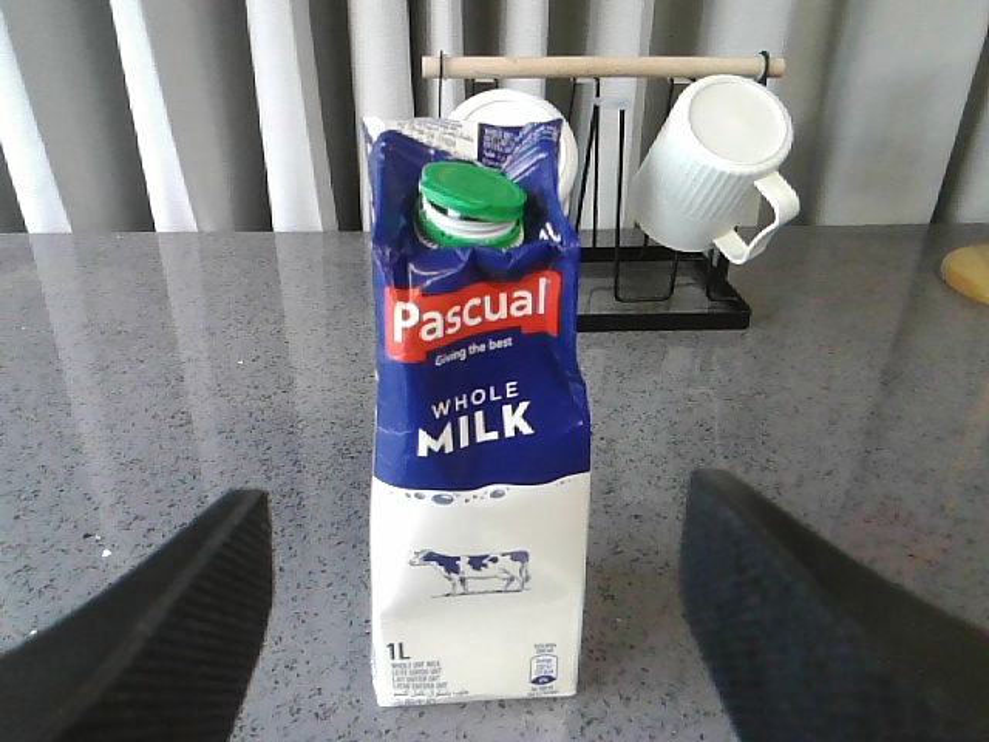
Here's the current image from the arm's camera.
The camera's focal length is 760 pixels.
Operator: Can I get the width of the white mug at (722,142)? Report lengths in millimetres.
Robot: I'd estimate 98 mm.
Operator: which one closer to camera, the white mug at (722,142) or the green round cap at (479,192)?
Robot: That would be the green round cap.
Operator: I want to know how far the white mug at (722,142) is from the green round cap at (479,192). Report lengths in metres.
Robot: The distance is about 0.310 m.
